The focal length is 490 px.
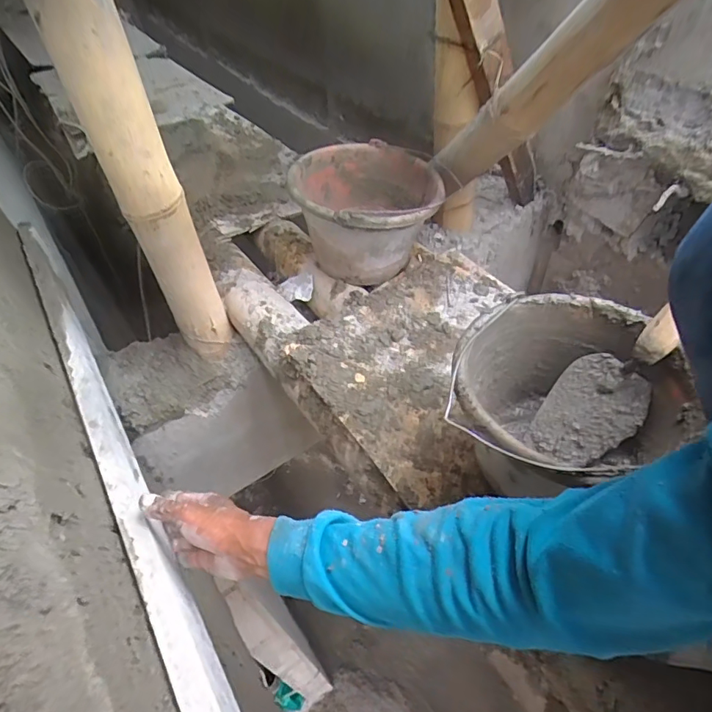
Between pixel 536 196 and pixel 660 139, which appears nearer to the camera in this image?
pixel 660 139

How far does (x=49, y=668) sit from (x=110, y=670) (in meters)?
0.04

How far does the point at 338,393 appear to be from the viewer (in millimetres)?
671

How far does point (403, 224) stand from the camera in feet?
2.35

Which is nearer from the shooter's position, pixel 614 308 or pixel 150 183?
pixel 614 308

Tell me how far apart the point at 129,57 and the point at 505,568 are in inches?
24.31

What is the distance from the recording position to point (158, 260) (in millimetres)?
705

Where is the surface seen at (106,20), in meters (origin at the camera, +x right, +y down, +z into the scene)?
(-0.254, -0.341, 0.495)

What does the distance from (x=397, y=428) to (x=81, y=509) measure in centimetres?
36.3

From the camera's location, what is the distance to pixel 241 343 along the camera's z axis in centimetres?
87.0

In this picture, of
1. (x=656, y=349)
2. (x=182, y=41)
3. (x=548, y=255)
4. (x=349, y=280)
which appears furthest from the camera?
(x=182, y=41)

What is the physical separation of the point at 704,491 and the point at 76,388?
0.66 meters

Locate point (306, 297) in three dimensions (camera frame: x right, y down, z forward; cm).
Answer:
(-8.6, -10.1, 84.4)

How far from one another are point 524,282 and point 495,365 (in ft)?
2.50

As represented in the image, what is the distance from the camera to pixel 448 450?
2.008 feet

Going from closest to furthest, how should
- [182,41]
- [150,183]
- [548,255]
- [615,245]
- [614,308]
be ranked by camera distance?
1. [614,308]
2. [150,183]
3. [615,245]
4. [548,255]
5. [182,41]

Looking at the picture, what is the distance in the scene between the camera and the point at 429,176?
806mm

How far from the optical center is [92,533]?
1.408 feet

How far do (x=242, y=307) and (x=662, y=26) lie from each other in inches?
30.37

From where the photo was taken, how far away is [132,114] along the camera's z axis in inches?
22.14

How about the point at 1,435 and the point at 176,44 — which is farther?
the point at 176,44

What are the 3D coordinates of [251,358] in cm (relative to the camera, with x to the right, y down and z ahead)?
(-18.6, 0.5, 86.6)

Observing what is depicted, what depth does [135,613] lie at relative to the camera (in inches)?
16.34
